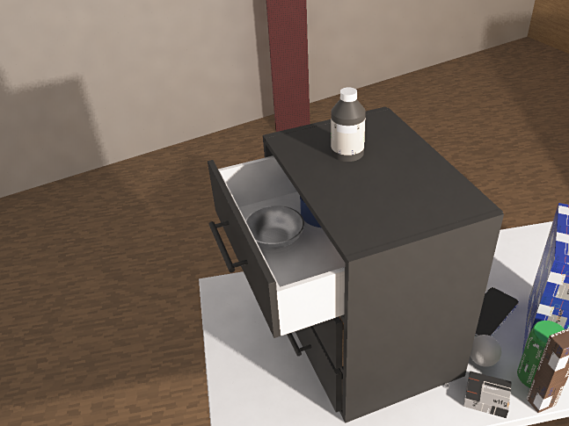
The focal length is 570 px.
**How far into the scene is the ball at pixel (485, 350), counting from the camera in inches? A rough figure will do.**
46 in

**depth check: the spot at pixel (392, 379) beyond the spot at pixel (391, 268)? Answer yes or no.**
Yes

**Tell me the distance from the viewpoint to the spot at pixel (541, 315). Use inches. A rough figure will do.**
45 in

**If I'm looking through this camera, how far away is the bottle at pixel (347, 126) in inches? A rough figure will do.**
40 in

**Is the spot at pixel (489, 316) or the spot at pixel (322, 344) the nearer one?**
The spot at pixel (322, 344)

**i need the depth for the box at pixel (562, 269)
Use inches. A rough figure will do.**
41 in

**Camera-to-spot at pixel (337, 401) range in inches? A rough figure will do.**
44 in

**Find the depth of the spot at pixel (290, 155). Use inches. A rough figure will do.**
43 in

